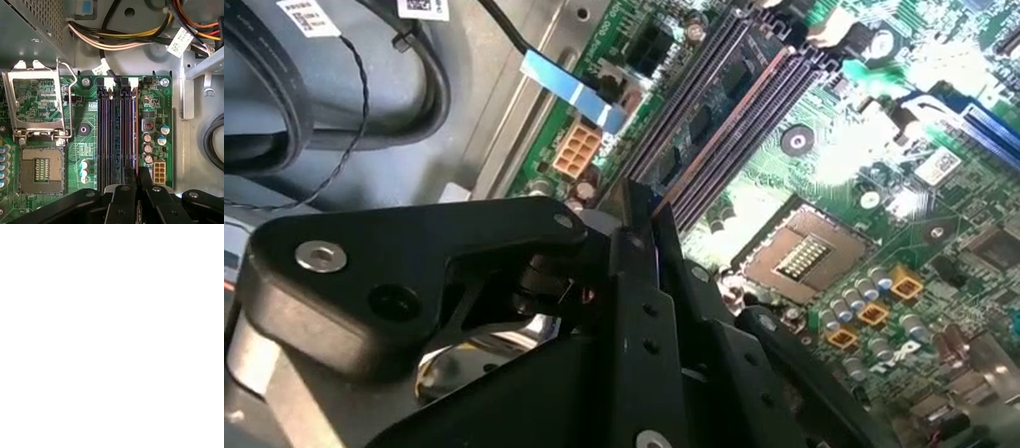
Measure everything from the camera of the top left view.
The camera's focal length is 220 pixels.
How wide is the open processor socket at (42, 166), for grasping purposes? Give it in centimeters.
In reality, the open processor socket at (42, 166) is 3.9 centimetres wide.
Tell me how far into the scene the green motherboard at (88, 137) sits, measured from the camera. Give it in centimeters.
Seen from the camera, the green motherboard at (88, 137) lies at a depth of 19.6 centimetres.
